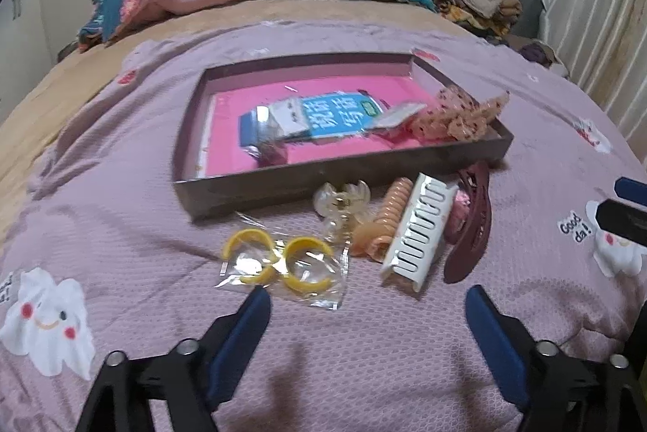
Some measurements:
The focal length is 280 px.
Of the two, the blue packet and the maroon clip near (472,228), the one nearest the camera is the maroon clip.
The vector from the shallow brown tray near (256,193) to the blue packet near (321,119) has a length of 0.13 metres.
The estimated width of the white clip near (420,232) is 0.03 metres.
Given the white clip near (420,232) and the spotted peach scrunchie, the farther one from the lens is the spotted peach scrunchie.
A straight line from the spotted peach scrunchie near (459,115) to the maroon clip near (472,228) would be 0.14 metres long.
